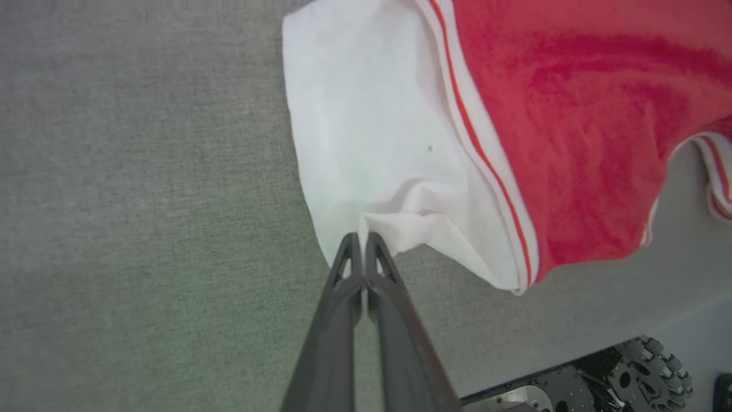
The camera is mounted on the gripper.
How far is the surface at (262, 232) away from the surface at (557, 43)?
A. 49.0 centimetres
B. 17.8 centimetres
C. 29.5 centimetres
B.

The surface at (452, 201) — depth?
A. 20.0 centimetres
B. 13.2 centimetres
B.

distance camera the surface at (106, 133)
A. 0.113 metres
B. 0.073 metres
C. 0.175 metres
A.

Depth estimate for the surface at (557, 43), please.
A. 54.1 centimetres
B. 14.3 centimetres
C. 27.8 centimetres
B.

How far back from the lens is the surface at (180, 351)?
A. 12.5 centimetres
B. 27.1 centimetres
A.

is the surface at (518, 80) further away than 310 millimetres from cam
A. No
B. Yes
A.

